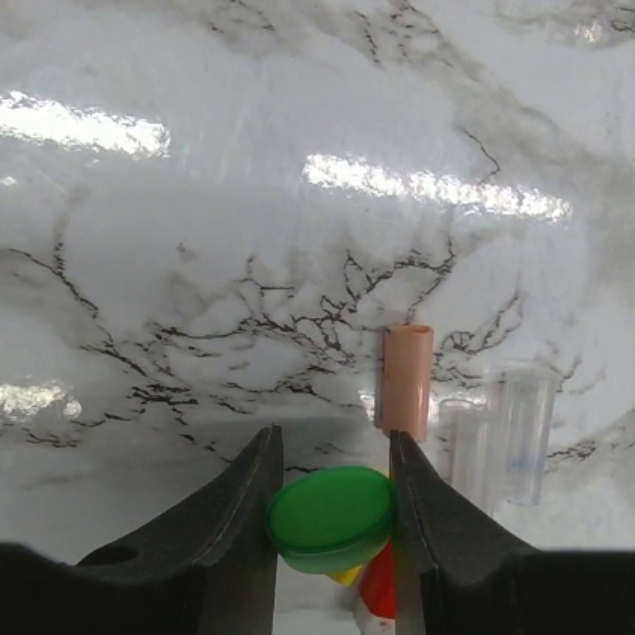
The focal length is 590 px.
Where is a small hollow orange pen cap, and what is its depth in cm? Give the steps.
Pixel: (409, 343)
Endpoints: (382, 380), (429, 383)
Span in the image = sqrt((429 - 382)^2 + (383 - 380)^2) = 47 px
Actual span: about 1.3 cm
Distance from the camera = focal length * actual span / span in the image = 590 * 1.3 / 47 = 16.3 cm
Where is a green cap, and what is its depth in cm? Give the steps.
Pixel: (328, 521)
Endpoints: (321, 470), (345, 567)
Span in the image = sqrt((345 - 321)^2 + (567 - 470)^2) = 100 px
Actual span: about 2.0 cm
Distance from the camera = focal length * actual span / span in the image = 590 * 2.0 / 100 = 11.8 cm
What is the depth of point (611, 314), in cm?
18.2
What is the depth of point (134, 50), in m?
0.122
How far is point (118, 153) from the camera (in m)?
0.126
